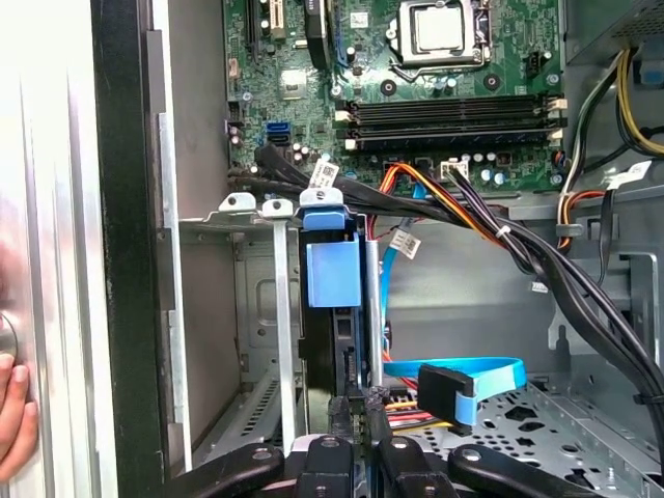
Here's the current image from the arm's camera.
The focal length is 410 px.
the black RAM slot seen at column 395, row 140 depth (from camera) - 27.8 cm.
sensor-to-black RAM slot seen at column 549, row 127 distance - 27.8 cm.
